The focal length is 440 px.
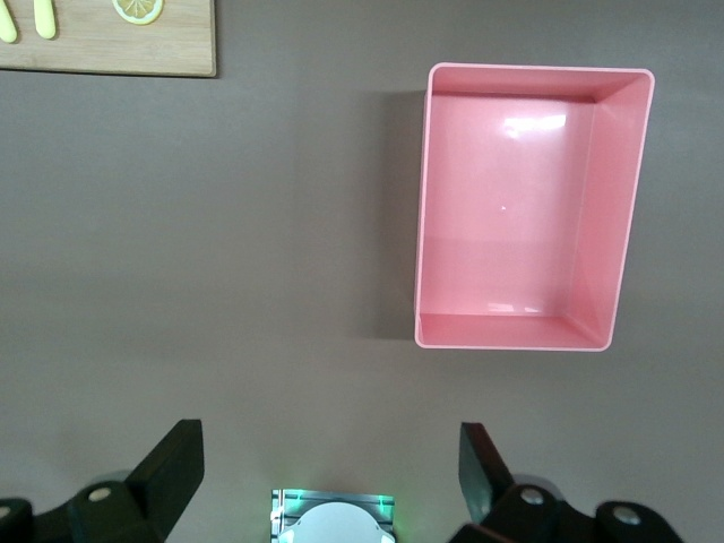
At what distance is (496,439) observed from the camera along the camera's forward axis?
668 millimetres

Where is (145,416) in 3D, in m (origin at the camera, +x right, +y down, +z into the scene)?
(-0.334, 0.219, 0.662)

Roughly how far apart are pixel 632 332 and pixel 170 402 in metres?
0.69

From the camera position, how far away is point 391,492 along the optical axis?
0.69m

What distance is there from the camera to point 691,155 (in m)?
0.57

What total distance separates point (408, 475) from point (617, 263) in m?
0.44

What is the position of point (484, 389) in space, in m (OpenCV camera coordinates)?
(0.178, 0.173, 0.649)

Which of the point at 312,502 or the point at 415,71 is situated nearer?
the point at 415,71

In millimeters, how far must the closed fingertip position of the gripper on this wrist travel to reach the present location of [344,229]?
449

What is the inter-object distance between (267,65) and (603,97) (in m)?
0.42

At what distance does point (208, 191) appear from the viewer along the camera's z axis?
23.01 inches

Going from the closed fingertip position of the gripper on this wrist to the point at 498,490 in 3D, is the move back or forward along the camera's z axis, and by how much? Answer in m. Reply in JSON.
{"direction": "back", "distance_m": 0.051}

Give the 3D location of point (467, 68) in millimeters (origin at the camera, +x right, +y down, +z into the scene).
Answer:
(109, -217, 461)

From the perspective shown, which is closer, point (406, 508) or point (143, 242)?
point (143, 242)

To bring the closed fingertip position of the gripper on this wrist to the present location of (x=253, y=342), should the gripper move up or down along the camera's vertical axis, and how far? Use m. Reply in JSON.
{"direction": "down", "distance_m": 0.040}

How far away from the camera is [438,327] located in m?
0.58

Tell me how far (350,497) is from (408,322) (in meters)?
0.31

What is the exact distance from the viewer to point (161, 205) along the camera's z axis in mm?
588

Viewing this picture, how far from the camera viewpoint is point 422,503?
697 mm

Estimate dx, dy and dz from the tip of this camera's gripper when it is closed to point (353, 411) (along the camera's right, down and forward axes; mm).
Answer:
(-6, 148, 495)

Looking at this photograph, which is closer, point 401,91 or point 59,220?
point 401,91

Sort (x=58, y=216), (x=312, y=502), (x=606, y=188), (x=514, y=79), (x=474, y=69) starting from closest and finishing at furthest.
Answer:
(x=474, y=69), (x=514, y=79), (x=606, y=188), (x=58, y=216), (x=312, y=502)

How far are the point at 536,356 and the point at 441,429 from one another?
17.9 centimetres

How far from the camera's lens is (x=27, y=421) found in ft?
2.18

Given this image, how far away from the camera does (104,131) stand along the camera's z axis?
56.7 centimetres

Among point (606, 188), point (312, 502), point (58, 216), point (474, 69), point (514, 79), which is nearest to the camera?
point (474, 69)

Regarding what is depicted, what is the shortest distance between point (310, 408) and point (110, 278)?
0.34m
